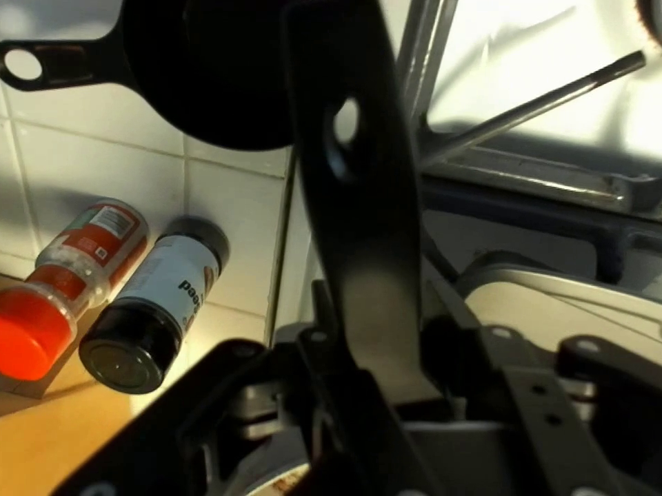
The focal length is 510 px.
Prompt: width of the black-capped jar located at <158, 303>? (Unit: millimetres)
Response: Close to 40 millimetres.

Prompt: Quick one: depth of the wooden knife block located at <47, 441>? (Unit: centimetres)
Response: About 33.3 centimetres from the camera.

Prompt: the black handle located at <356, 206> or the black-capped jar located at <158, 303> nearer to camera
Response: The black handle, it seems.

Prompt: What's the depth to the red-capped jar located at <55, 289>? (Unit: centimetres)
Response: Depth: 26.4 centimetres.

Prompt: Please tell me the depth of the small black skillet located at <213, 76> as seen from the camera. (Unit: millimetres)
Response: I'd say 252 millimetres.

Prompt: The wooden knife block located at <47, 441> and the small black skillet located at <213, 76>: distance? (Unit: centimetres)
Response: My estimate is 25.8 centimetres.

